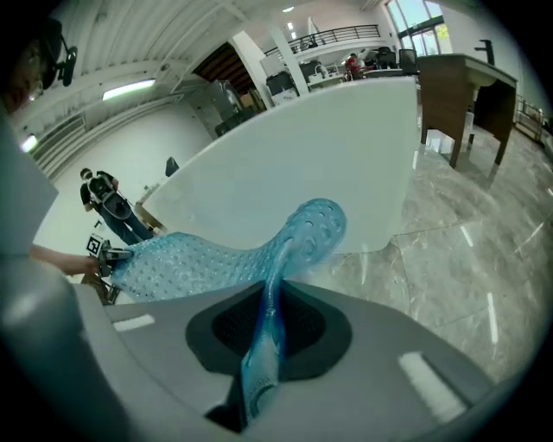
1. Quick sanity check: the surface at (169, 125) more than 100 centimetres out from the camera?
Yes
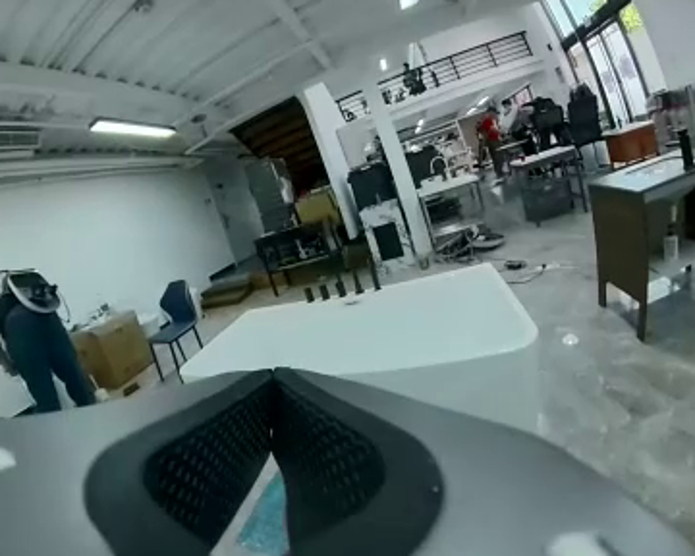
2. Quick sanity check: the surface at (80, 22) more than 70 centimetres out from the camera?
Yes
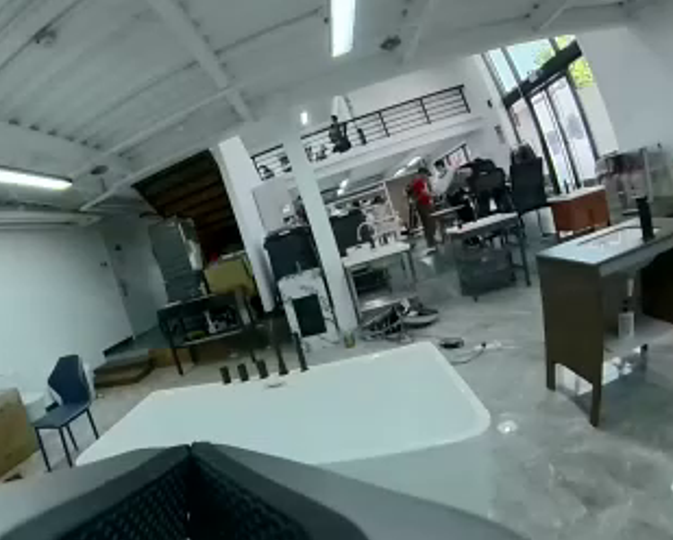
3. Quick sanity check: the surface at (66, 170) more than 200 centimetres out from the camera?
Yes
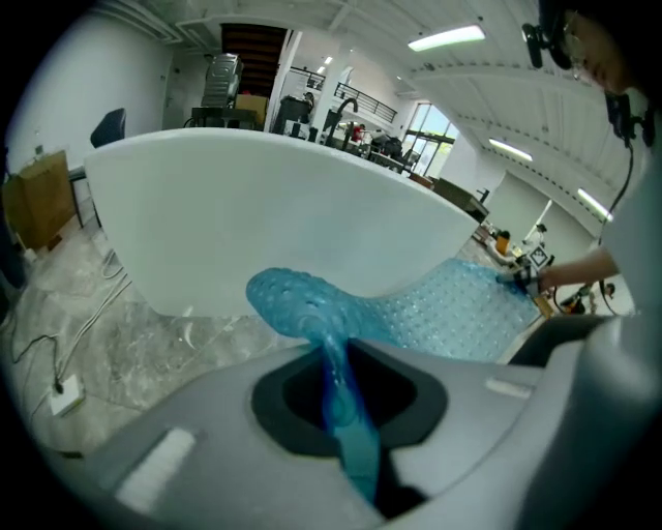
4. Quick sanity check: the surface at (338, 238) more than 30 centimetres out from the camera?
Yes
